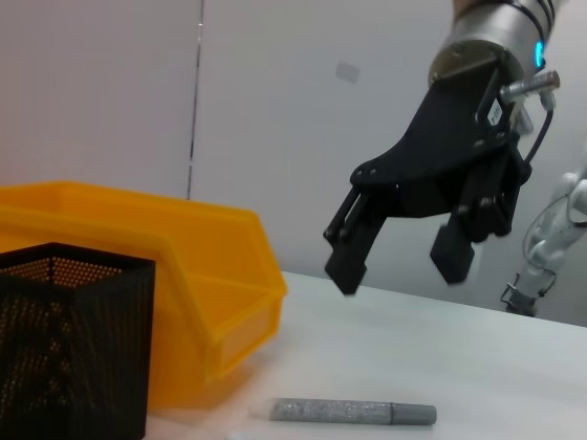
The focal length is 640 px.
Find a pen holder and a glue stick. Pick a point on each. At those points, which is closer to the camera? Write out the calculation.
Pen holder: pixel (68, 367), depth: about 31.3 cm
Glue stick: pixel (351, 412), depth: about 43.9 cm
Comparison: 31.3 < 43.9
Answer: pen holder
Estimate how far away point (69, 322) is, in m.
0.31
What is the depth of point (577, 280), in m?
2.48
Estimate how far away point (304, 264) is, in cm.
86.6
